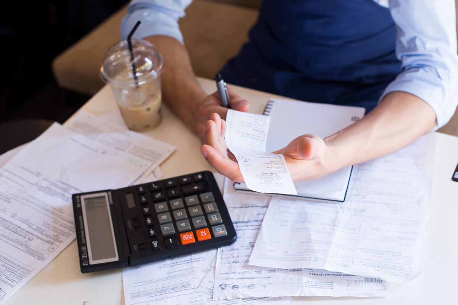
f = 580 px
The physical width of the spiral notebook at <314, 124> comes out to 15.9 cm.
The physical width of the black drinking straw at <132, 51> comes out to 0.6 cm.
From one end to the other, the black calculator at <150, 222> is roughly 19.3 cm.
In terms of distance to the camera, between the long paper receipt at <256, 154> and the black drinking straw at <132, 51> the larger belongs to the black drinking straw.
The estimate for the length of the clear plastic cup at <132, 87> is 13.8 cm.
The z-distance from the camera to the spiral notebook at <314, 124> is 85.7 cm.
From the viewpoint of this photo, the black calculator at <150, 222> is 73.9 cm away.
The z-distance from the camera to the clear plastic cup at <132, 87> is 87.0 cm.
